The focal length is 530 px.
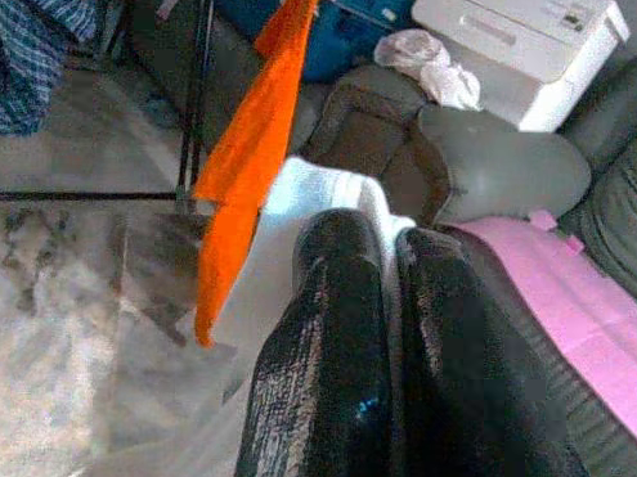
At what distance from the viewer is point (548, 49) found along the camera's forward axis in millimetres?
926

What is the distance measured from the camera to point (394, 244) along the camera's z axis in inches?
3.65

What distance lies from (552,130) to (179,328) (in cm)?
94.8

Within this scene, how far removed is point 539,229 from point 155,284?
763mm

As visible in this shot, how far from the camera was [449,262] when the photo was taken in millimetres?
77

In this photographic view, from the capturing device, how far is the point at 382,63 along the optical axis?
100.5 cm

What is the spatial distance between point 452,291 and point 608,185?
4.094 feet

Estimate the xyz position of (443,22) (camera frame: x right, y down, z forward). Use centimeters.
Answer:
(24.8, -43.1, 100.2)

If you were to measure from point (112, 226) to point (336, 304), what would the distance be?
1102mm

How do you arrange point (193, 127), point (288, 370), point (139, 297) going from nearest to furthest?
1. point (288, 370)
2. point (139, 297)
3. point (193, 127)

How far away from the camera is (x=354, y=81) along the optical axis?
3.233 ft

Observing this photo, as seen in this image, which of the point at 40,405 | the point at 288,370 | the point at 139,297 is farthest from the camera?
the point at 139,297

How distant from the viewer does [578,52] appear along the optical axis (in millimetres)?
907

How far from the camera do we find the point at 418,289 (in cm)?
7.3

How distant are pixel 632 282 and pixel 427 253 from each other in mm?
1148

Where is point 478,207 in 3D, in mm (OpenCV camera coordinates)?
(276, -54, 884)

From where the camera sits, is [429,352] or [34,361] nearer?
[429,352]

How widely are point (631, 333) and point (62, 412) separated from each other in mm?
902

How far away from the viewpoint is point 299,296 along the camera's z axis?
7.3 centimetres

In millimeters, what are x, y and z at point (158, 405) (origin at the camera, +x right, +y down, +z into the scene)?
(-250, 262, 839)

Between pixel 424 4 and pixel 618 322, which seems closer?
pixel 618 322

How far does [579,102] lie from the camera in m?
1.242
